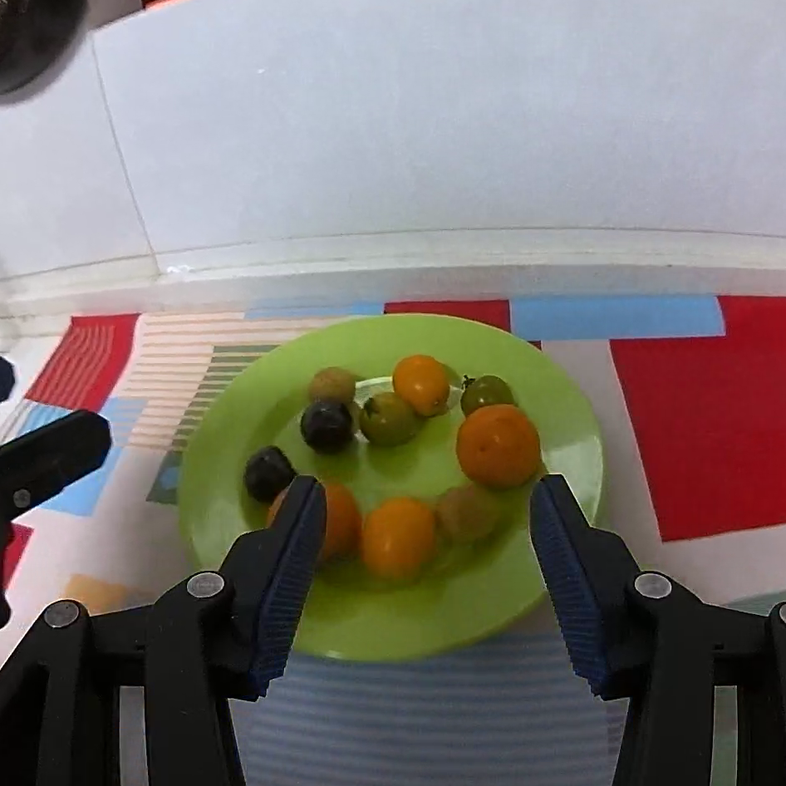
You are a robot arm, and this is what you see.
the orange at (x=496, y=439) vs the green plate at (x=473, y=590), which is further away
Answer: The orange
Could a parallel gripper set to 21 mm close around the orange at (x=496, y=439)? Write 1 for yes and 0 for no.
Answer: 0
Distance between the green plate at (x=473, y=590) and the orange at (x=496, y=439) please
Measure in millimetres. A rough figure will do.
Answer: 69 mm
